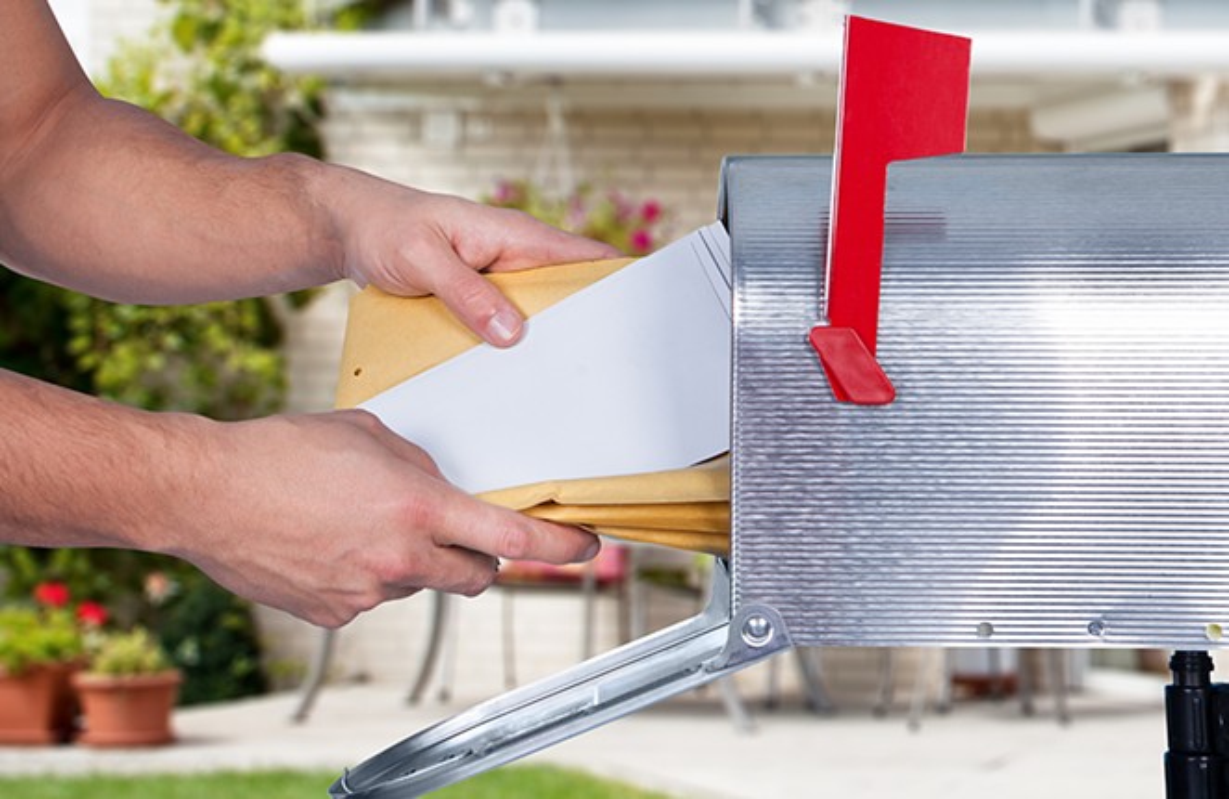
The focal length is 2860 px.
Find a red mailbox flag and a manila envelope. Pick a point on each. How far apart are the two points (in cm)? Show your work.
Red mailbox flag: at (875, 136), depth ≈ 122.4 cm
Manila envelope: at (567, 500), depth ≈ 129.1 cm
Difference across the image ≈ 20.6 cm
Depth difference = 129.1 - 122.4 = 6.7 cm
Distance = √(difference across the image² + depth difference²) = √(20.6² + 6.7²) = 21.7 cm
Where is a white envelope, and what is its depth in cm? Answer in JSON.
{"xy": [587, 379], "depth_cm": 129.3}
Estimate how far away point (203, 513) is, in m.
1.300
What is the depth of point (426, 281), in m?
1.378
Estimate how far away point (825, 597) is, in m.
1.207
